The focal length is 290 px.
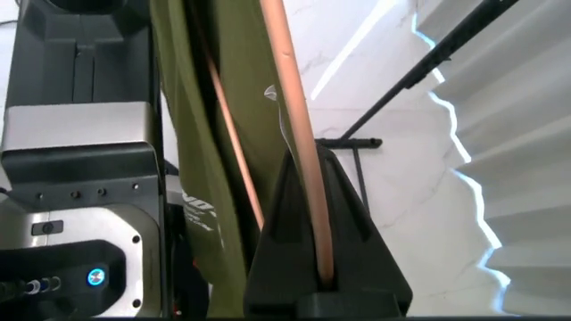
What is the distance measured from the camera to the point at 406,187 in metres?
1.235

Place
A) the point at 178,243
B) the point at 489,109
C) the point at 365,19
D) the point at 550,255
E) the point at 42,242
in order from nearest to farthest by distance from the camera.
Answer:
the point at 42,242 < the point at 178,243 < the point at 550,255 < the point at 489,109 < the point at 365,19

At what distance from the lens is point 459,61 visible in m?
1.364

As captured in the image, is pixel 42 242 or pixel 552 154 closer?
pixel 42 242

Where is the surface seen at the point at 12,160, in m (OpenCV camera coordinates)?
(-0.274, 0.001, 0.287)

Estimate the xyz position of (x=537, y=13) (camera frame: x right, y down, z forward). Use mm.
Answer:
(912, -525, 1024)

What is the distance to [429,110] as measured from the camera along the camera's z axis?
55.46 inches

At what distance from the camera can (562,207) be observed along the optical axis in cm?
99.1

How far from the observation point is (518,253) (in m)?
1.113

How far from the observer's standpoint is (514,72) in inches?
44.70

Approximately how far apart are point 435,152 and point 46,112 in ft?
4.622

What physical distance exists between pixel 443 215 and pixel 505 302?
40.2 cm

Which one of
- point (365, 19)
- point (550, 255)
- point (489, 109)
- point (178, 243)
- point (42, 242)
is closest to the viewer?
point (42, 242)

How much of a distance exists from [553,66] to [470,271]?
0.832 m

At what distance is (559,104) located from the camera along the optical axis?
99.6 cm

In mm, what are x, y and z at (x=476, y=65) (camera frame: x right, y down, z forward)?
(840, -410, 1240)

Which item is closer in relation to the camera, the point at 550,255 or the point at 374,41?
the point at 550,255

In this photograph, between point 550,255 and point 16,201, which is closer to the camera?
point 16,201

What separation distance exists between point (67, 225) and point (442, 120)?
5.001 ft

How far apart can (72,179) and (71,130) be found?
5.3 centimetres

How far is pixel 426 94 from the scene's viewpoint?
1431 millimetres

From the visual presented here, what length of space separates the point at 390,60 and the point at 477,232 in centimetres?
89.7

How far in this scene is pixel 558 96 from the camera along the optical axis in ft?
3.277
